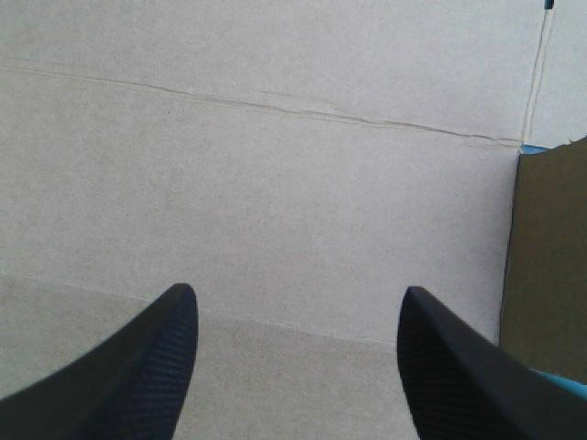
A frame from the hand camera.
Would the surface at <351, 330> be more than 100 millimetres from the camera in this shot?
yes

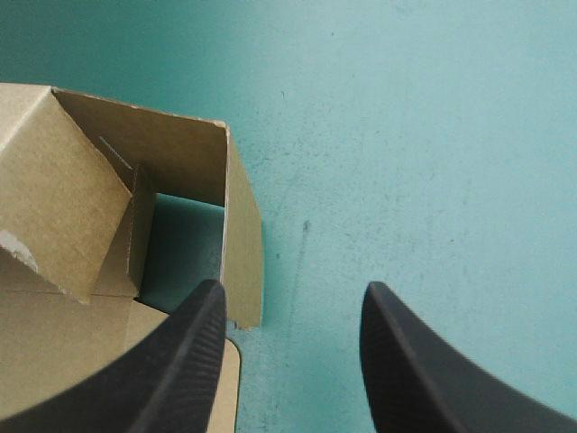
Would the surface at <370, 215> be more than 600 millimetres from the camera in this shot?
no

